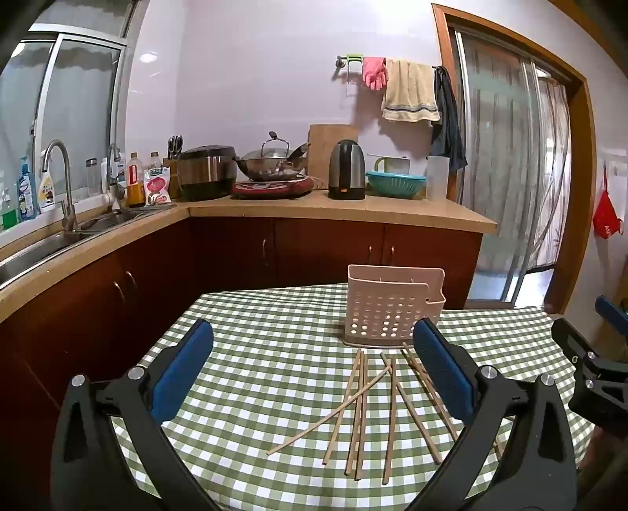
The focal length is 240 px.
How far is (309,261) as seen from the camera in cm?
84.3

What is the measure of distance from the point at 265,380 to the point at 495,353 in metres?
0.46

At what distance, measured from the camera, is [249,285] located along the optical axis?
3.036ft

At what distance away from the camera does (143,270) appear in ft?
2.07

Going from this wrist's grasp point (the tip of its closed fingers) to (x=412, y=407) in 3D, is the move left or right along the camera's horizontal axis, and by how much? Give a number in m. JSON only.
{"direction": "right", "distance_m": 0.152}

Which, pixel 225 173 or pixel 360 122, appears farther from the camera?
pixel 360 122

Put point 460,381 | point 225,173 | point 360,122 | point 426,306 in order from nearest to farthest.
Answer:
point 460,381 → point 426,306 → point 225,173 → point 360,122

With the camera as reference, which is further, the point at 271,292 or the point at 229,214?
the point at 229,214

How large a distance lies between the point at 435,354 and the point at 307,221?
2.367ft

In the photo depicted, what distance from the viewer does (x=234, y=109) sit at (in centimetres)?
120.9

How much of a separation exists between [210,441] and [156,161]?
1219 mm

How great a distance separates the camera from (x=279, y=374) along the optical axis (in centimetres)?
37.5

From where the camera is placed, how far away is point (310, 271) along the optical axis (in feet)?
2.81

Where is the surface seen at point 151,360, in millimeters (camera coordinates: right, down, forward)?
(-317, 209, 361)

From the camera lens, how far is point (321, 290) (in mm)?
675

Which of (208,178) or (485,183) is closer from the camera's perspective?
(208,178)

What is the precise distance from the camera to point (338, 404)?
31.8 centimetres

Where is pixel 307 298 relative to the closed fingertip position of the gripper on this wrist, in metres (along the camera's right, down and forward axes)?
(-0.015, 0.082, 0.491)

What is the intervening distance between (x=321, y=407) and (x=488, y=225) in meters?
0.75

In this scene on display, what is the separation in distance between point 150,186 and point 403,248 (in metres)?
1.13

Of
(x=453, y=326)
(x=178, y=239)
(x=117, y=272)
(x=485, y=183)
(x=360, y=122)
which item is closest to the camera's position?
(x=453, y=326)

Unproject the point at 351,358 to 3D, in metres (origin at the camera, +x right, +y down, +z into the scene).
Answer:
(0.070, 0.192, 0.413)

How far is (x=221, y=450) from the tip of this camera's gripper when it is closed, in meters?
0.28

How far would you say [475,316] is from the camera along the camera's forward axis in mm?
500

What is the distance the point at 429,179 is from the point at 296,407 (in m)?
1.06

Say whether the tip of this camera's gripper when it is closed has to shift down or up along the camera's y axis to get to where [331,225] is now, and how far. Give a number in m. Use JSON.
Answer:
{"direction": "up", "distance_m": 0.126}

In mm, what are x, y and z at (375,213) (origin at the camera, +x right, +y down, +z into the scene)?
(192, -126, 731)
